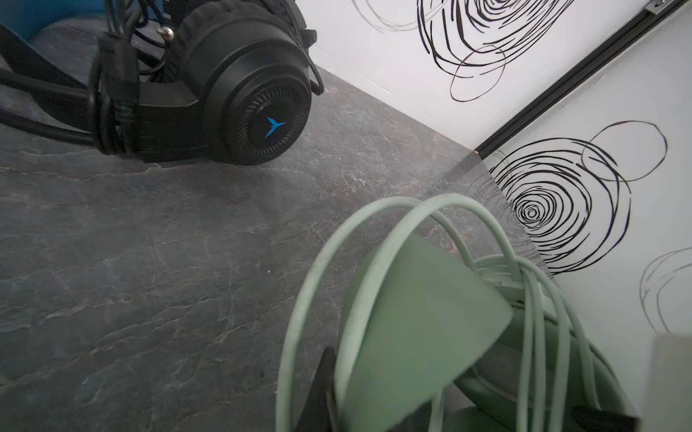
Depth of the surface at (514, 208) from the viewer?
It's 65.0 centimeters away.
Depth of the surface at (89, 410) from the viewer?
It's 10.4 centimeters away.
Depth of the surface at (462, 117) from the viewer?
It's 61.4 centimeters away.
Depth of the surface at (140, 399) from the viewer?
It's 11.4 centimeters away.
Depth of the surface at (491, 75) from the viewer?
It's 53.6 centimeters away.
Depth of the surface at (342, 365) from the viewer?
It's 7.5 centimeters away.
What's the z-distance of the surface at (591, 193) from the camera?
That's 52.9 centimeters.
